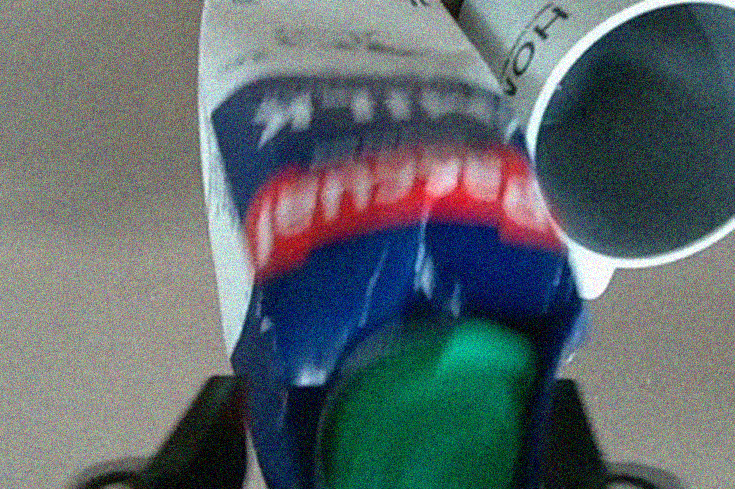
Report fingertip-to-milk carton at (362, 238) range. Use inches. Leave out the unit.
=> 2.2
